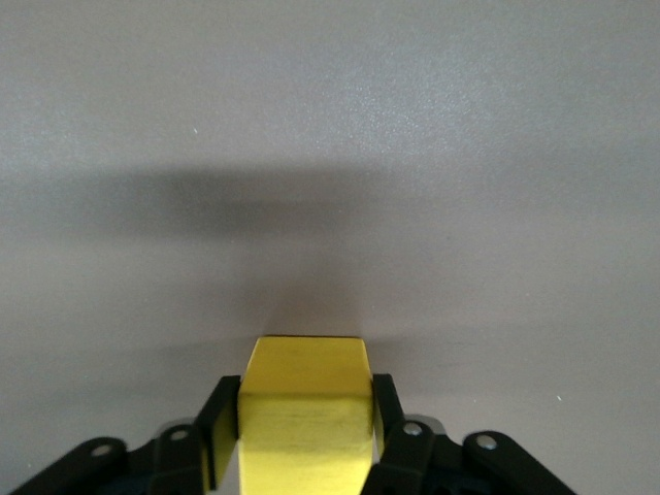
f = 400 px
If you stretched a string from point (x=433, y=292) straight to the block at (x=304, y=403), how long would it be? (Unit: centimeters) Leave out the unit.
7.6
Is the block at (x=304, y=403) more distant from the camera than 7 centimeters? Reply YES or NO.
YES
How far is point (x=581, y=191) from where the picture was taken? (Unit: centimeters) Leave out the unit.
16.9
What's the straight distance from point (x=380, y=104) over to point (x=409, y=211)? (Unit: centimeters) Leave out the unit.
4.6
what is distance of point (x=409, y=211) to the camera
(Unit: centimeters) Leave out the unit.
17.0
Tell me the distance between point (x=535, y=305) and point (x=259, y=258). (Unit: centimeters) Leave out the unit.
12.6
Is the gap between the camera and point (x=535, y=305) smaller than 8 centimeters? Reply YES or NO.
NO
